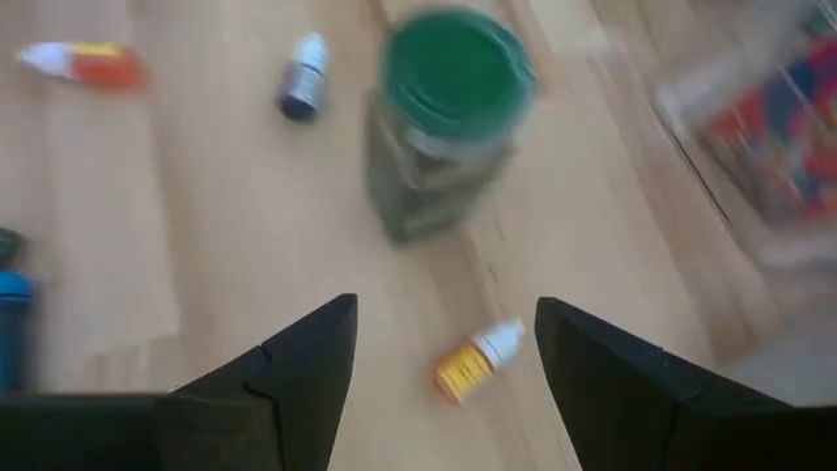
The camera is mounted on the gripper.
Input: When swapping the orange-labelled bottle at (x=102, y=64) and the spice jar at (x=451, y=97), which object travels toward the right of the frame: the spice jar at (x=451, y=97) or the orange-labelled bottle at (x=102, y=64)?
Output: The orange-labelled bottle
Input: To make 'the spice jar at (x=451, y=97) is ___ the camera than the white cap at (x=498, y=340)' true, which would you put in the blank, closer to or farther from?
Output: Closer to
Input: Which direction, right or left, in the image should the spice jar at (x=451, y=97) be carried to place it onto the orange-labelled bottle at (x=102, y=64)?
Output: Left
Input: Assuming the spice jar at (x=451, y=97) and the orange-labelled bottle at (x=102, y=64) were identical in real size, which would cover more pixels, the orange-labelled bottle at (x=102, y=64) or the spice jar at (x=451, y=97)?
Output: The spice jar
